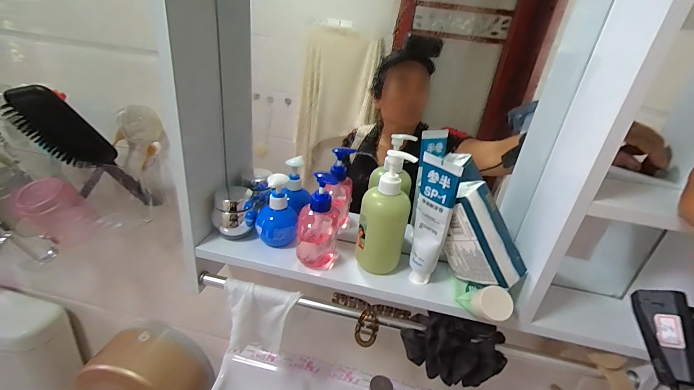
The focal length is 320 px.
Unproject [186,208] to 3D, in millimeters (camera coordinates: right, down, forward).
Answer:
(-239, 19, 475)

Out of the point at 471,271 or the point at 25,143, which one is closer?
the point at 471,271

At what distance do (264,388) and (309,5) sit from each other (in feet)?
6.461

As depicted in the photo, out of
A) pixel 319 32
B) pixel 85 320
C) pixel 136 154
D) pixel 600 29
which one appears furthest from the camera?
pixel 319 32

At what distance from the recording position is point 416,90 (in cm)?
93.1

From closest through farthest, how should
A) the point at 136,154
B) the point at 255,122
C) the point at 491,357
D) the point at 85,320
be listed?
the point at 491,357
the point at 136,154
the point at 85,320
the point at 255,122

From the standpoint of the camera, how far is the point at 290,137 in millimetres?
2206

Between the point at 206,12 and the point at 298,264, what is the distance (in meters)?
0.373

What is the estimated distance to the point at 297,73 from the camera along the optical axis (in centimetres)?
193.6

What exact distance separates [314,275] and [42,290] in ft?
2.899

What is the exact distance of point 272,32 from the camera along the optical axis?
180.9 cm

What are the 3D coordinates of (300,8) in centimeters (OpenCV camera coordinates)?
(-27.3, -109.2, 187.2)

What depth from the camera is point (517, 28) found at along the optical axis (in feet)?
5.289

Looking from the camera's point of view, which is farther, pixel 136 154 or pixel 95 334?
pixel 95 334

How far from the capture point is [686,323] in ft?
0.799

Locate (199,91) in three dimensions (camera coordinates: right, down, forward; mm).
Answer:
(-204, -142, 441)

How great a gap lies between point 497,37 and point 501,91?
292mm

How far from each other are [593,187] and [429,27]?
162.9 centimetres

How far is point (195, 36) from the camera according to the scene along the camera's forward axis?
16.16 inches

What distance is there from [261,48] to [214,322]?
4.959 ft

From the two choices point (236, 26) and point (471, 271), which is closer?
point (471, 271)

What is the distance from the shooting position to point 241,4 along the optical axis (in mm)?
491

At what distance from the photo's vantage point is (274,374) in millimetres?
725
